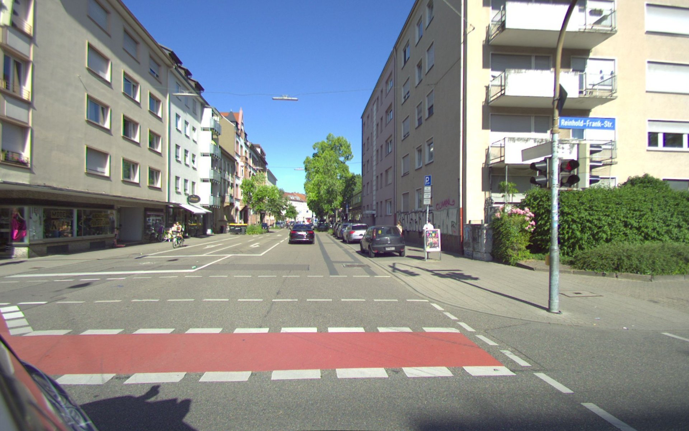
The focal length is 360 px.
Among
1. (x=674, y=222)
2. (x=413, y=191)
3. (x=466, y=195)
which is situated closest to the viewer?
(x=674, y=222)

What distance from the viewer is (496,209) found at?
15.7m

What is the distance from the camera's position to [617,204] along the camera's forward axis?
11996 mm

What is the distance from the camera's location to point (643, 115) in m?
16.9

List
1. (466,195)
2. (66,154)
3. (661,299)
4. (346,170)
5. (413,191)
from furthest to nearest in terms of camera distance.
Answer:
(346,170) → (413,191) → (66,154) → (466,195) → (661,299)

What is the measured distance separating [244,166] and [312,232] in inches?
1566

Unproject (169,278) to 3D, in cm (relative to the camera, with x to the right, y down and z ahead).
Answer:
(-475, 175, 1005)

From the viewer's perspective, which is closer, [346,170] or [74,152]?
[74,152]

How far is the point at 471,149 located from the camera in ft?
53.4

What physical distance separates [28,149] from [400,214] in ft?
73.8

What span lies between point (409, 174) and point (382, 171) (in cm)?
972

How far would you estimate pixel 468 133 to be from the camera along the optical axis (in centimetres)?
1629

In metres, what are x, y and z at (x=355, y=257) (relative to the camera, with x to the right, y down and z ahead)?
(0.77, 1.96, 16.58)

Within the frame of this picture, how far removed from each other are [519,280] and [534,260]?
3.05 m

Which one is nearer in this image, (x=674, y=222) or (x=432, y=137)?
(x=674, y=222)

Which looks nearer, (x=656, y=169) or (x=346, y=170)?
(x=656, y=169)

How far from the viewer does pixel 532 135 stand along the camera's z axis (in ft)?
54.5

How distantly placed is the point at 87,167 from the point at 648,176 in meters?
27.1

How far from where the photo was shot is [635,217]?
11.8 metres

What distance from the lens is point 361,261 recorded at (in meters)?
15.0

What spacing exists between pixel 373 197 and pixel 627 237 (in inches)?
1183

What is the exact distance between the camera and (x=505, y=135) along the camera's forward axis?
16556mm

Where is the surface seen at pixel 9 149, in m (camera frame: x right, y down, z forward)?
(-13.53, -2.60, 14.71)
